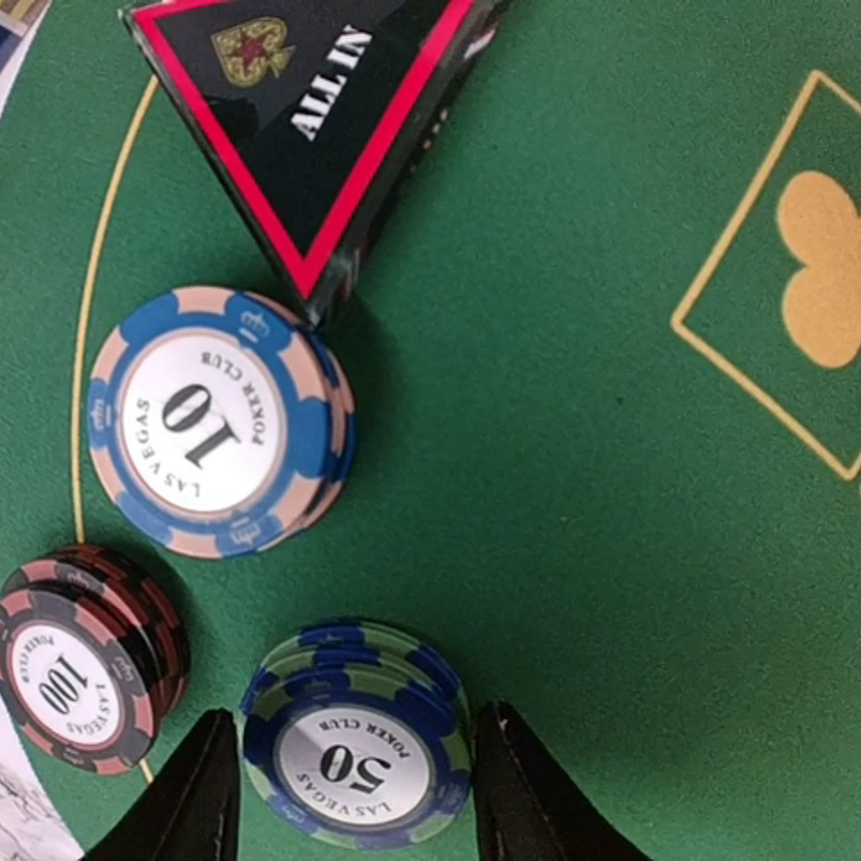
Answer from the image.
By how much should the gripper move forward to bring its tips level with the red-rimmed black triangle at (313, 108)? It's 3.1 cm.
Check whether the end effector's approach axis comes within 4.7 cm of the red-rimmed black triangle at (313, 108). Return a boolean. False
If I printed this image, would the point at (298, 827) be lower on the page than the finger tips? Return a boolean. True.
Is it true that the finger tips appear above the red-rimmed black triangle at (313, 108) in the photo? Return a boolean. False.
